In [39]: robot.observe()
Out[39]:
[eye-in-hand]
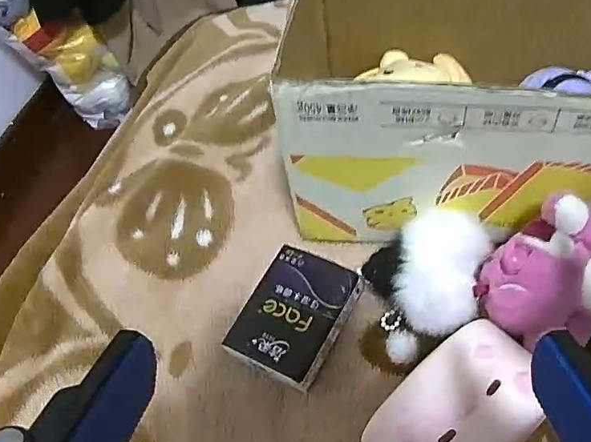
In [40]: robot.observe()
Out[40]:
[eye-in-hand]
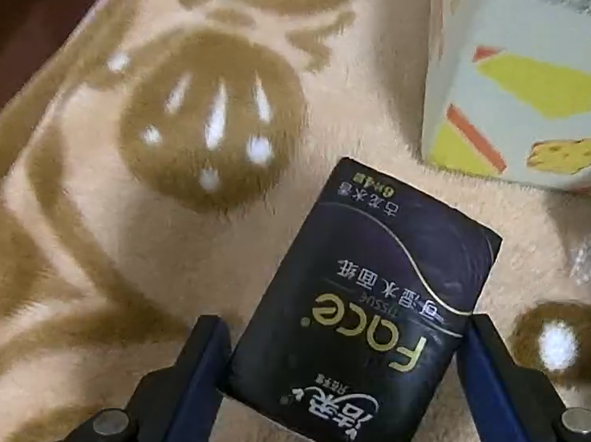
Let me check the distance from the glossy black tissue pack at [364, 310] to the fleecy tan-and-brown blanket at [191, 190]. 11.7 cm.
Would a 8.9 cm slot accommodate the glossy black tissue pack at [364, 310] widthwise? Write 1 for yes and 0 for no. 1
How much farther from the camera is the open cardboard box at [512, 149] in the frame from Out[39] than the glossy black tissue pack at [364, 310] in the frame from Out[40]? 10.2 cm.
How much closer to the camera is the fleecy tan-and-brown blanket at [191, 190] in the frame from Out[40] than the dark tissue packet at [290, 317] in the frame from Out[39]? 3.3 cm.
